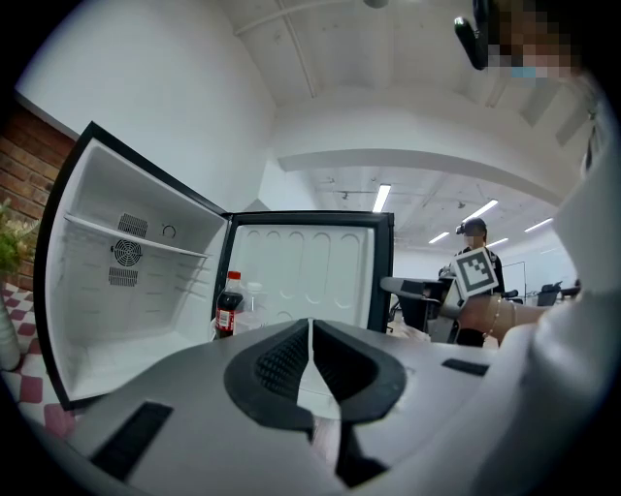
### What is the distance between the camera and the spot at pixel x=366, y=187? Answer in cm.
~311.6 centimetres.

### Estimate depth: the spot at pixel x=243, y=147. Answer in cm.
~109.8 centimetres.

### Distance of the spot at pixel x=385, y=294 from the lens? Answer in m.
~0.245 metres.

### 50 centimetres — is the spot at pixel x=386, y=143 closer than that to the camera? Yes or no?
No.

